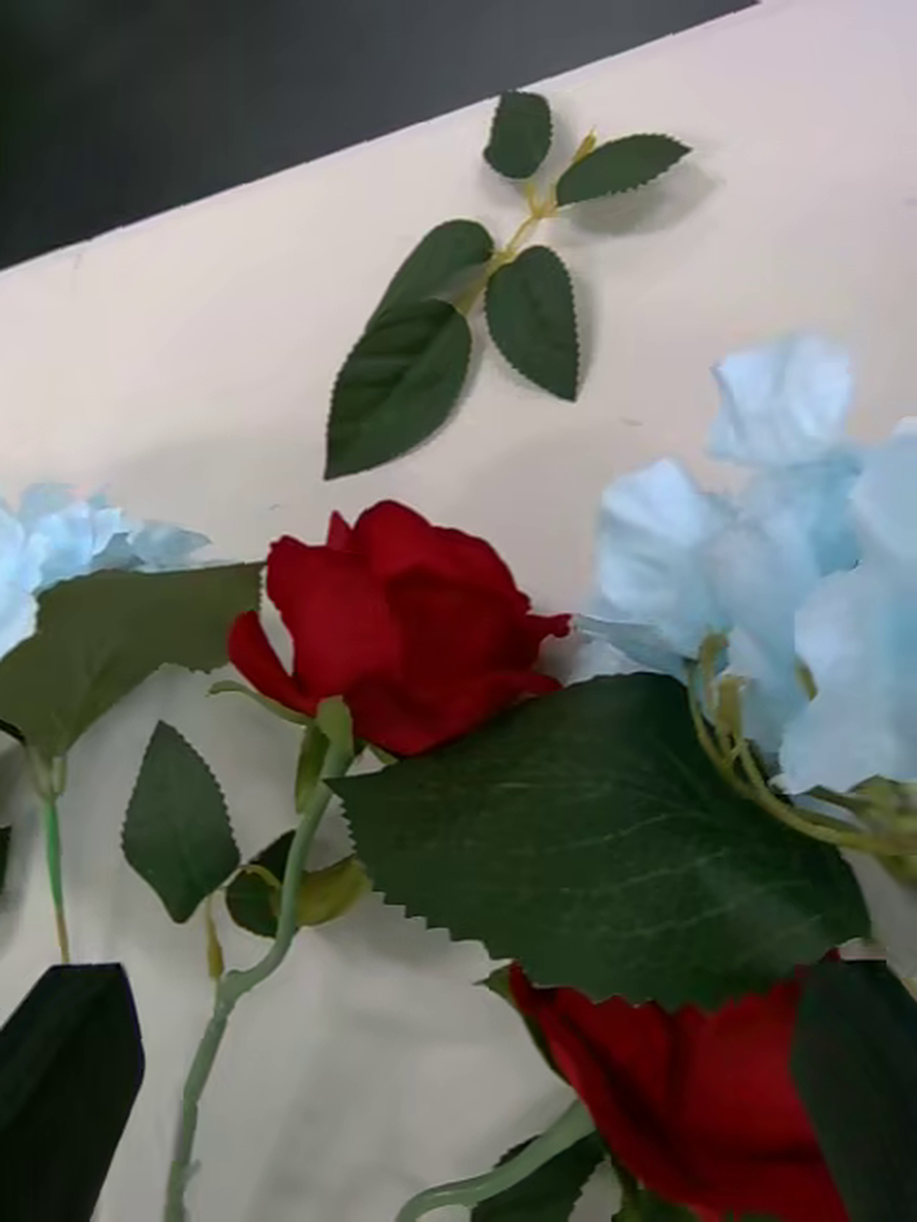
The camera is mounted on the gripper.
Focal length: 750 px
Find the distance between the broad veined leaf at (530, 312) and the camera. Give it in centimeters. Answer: roughly 25.4 cm
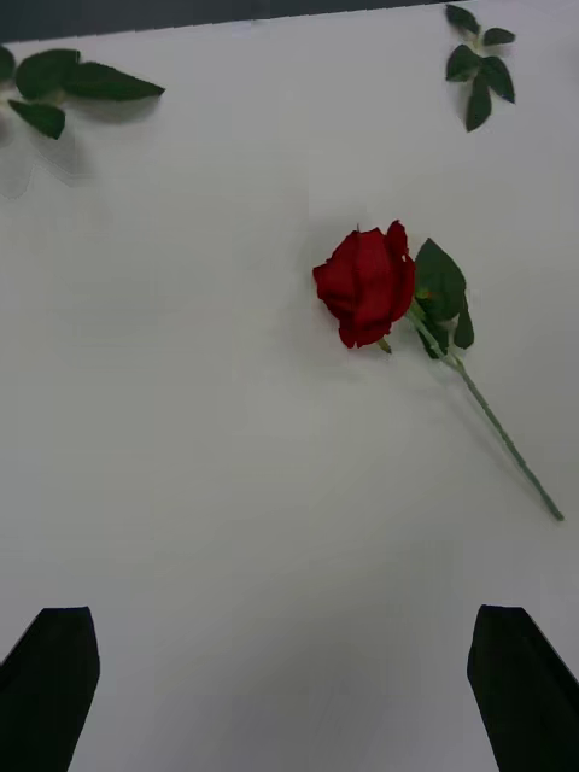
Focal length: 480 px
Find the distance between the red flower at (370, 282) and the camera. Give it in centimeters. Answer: roughly 32.8 cm
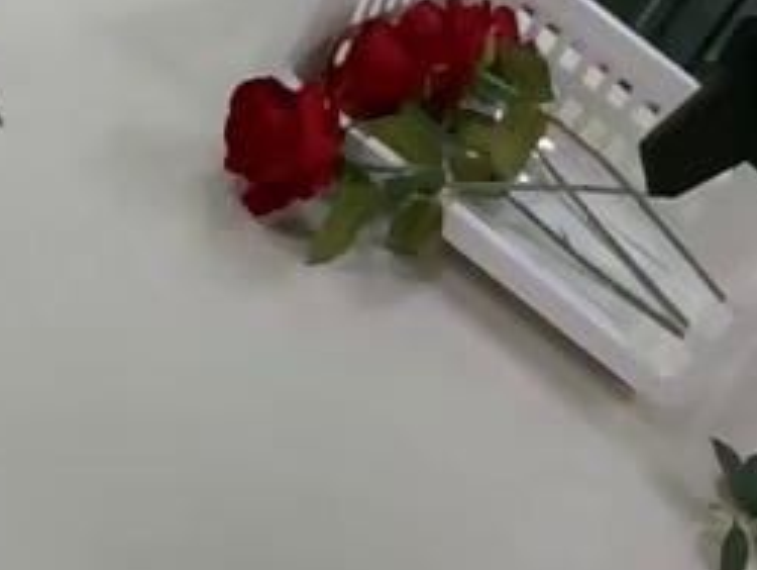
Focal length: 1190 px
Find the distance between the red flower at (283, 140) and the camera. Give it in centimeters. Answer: roughly 68.1 cm
